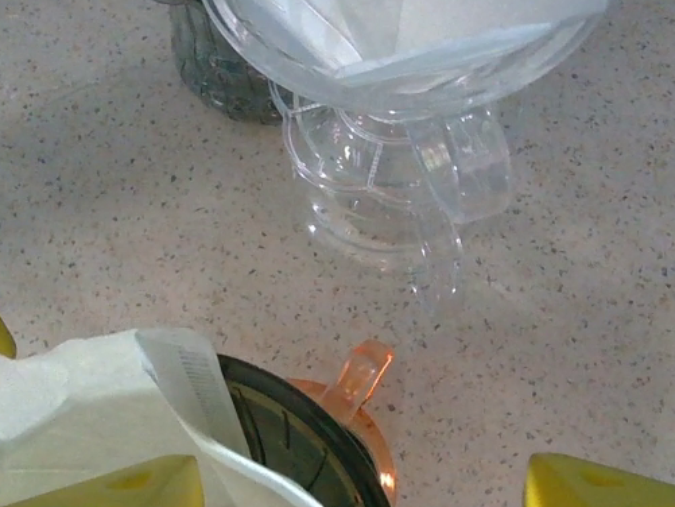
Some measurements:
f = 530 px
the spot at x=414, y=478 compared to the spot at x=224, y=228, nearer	the spot at x=414, y=478
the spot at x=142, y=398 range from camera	12 centimetres
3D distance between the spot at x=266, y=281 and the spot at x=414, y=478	13 centimetres
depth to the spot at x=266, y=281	29 centimetres
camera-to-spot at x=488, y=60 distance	11 centimetres
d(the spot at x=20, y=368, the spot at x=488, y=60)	12 centimetres
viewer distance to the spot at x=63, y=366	11 centimetres
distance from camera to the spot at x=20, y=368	11 centimetres
